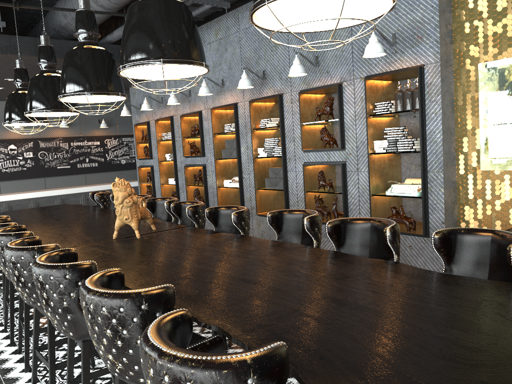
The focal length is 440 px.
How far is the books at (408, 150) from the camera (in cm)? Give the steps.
Edges: (396, 150), (420, 149)
True size ≈ 27.0 cm
Size in the image = sqrt((420 - 396)^2 + (150 - 149)^2) = 24 px
Distance = focal length * true size / size in the image = 440 * 27.0 / 24 = 495.0 cm
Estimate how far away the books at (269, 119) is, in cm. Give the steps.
Edges: (260, 120), (279, 119)
True size ≈ 28.7 cm
Size in the image = sqrt((279 - 260)^2 + (120 - 119)^2) = 19 px
Distance = focal length * true size / size in the image = 440 * 28.7 / 19 = 664.6 cm
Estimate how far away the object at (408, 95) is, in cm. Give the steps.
Edges: (408, 79), (408, 110)
True size ≈ 34.8 cm
Size in the image = 110 - 79 = 31 px
Distance = focal length * true size / size in the image = 440 * 34.8 / 31 = 493.9 cm
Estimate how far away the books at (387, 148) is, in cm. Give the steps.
Edges: (374, 149), (397, 148)
True size ≈ 26.7 cm
Size in the image = sqrt((397 - 374)^2 + (149 - 148)^2) = 23 px
Distance = focal length * true size / size in the image = 440 * 26.7 / 23 = 510.8 cm
